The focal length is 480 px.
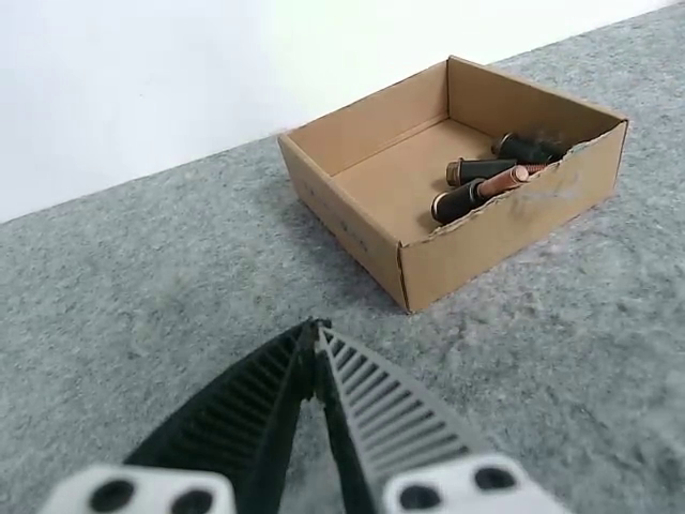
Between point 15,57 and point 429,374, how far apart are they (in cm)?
38.3

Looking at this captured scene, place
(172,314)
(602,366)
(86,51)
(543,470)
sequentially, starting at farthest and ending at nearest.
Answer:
1. (86,51)
2. (172,314)
3. (602,366)
4. (543,470)

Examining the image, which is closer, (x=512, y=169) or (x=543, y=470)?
(x=543, y=470)

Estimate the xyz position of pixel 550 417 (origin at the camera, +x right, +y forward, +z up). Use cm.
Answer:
(8.6, 20.1, -6.6)

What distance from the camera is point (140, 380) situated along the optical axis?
264 millimetres

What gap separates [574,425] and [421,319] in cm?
8.5

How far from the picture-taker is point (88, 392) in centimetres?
26.6

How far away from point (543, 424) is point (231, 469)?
0.159 metres

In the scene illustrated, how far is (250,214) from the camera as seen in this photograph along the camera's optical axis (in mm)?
360

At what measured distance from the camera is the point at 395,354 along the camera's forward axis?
0.240 m

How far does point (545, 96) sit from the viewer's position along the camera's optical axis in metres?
0.298

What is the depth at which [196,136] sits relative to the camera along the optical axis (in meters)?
0.436

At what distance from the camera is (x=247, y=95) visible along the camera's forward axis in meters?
0.426

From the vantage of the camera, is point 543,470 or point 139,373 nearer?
point 543,470

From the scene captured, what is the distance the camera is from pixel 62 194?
1.432ft

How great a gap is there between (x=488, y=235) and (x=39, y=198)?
0.396 m

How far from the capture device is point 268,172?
1.309ft

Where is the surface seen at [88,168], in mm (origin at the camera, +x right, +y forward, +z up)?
(-226, 429, 78)

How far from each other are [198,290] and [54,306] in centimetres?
10.7

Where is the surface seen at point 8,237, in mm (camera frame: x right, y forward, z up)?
(-287, 415, 17)

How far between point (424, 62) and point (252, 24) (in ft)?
0.519

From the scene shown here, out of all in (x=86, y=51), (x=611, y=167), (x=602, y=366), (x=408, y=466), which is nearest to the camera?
(x=408, y=466)
